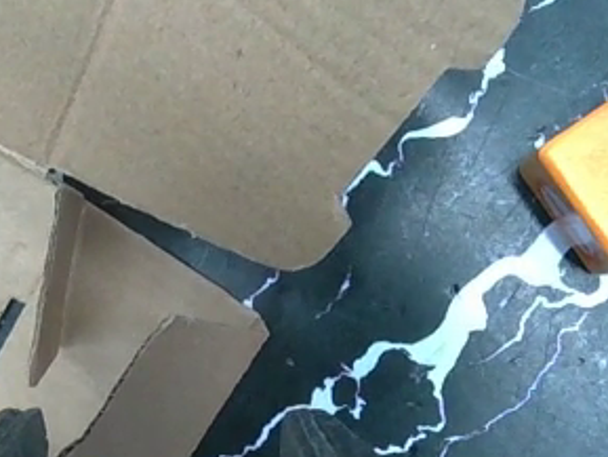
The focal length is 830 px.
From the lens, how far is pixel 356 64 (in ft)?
0.403

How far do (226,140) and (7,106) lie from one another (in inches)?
1.46

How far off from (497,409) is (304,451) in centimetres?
7.4

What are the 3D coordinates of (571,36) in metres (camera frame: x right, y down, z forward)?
(0.055, -0.039, 0.186)

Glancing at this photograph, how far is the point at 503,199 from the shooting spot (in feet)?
0.609

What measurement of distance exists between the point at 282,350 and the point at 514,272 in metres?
0.053

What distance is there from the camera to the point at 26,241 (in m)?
0.195

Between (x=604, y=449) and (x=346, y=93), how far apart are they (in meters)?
0.105

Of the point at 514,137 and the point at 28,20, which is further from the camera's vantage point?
the point at 514,137

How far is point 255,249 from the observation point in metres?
0.140

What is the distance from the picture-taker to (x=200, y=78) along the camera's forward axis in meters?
0.127

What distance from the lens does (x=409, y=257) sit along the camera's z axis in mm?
188

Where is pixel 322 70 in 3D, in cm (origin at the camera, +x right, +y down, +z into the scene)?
(0.2, -2.2, 12.4)

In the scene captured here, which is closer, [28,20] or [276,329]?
[28,20]

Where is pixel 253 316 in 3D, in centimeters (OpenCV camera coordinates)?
(-1.2, 2.0, 18.9)

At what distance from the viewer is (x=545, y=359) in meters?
0.183

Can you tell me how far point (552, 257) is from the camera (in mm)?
184

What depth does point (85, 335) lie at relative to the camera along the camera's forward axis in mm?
191

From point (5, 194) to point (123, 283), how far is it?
37 millimetres

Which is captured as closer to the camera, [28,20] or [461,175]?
[28,20]

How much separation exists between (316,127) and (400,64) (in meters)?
0.015
